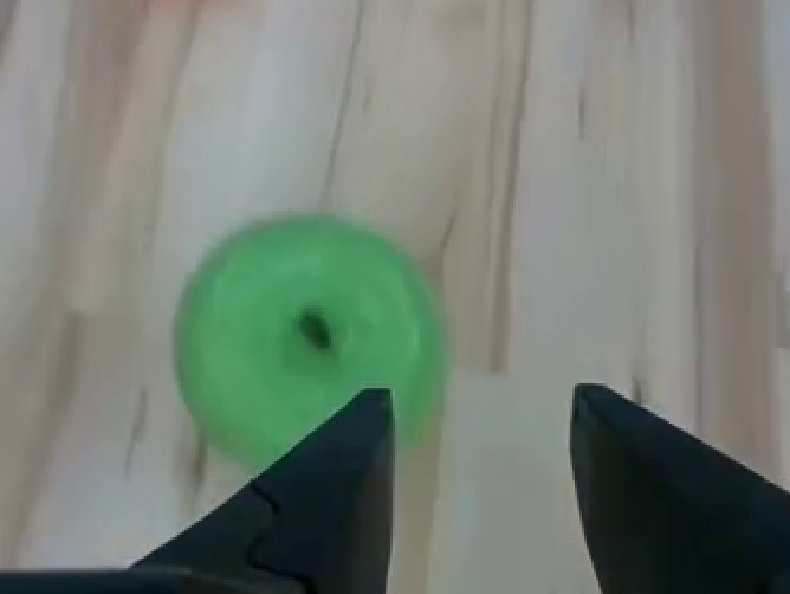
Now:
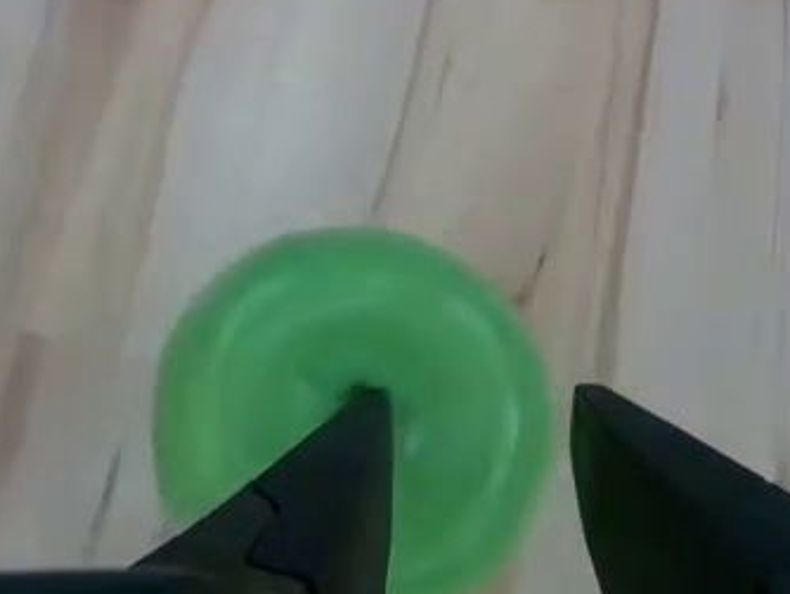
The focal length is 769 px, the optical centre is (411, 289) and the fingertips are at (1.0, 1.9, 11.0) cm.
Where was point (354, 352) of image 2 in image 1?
[314, 313]
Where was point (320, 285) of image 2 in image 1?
[286, 263]
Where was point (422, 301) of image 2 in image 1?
[360, 272]
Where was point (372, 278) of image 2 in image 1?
[323, 256]
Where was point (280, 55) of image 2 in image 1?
[243, 91]
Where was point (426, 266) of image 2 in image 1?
[362, 245]
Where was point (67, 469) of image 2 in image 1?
[108, 413]
